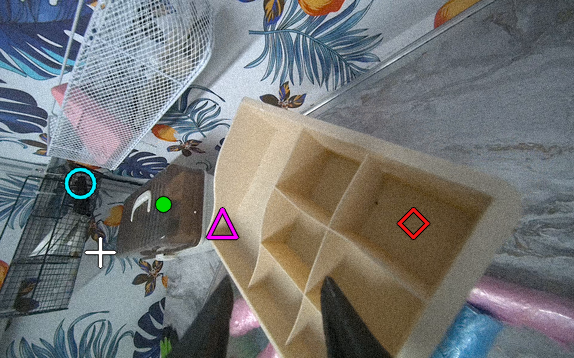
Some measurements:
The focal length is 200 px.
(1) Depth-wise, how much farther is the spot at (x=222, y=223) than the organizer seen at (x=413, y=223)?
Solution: 11.9 centimetres.
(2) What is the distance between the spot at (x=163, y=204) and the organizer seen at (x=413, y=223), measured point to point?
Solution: 47.0 centimetres.
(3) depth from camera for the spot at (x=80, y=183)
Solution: 60.6 centimetres.
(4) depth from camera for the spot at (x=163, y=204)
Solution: 45.0 centimetres.
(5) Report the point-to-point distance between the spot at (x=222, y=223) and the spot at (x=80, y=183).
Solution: 63.8 centimetres.
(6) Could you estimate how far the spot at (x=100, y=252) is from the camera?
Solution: 69.4 centimetres.
